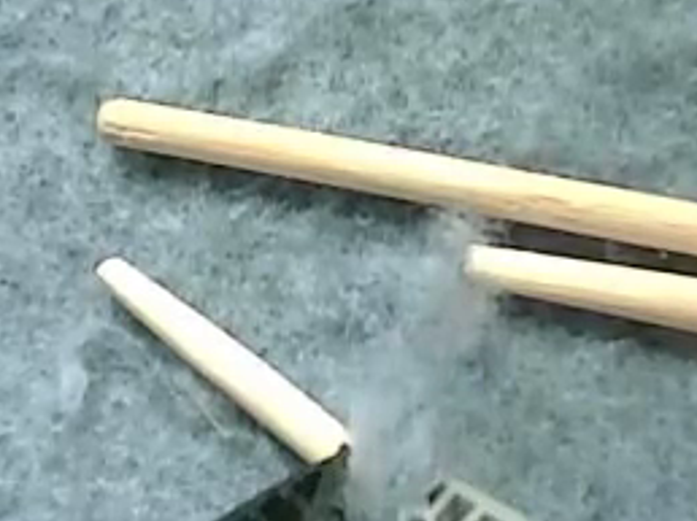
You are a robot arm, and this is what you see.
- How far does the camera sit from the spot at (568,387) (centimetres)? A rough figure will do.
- Roughly 14 centimetres from the viewpoint.
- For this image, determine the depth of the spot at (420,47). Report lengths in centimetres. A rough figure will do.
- Its depth is about 15 centimetres.
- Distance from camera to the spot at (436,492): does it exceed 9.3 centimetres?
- yes
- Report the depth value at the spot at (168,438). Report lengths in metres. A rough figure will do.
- Looks like 0.15 metres.
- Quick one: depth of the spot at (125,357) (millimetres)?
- Roughly 149 millimetres.
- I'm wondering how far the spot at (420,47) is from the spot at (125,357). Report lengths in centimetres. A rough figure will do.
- approx 5 centimetres
